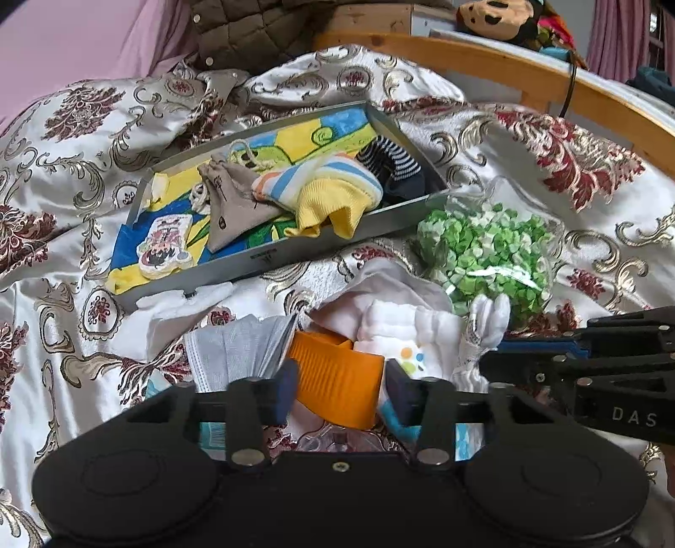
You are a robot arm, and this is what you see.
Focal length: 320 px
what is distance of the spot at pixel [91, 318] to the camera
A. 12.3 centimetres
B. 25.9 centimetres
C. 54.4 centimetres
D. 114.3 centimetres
B.
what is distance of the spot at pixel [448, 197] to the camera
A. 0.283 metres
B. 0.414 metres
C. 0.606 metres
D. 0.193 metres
A.
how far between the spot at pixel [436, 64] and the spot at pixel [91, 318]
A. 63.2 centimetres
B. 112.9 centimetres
A.
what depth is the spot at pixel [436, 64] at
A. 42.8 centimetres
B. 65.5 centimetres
A.
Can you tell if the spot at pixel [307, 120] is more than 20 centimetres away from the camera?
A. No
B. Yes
B.
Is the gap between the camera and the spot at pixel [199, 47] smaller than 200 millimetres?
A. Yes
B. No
B.
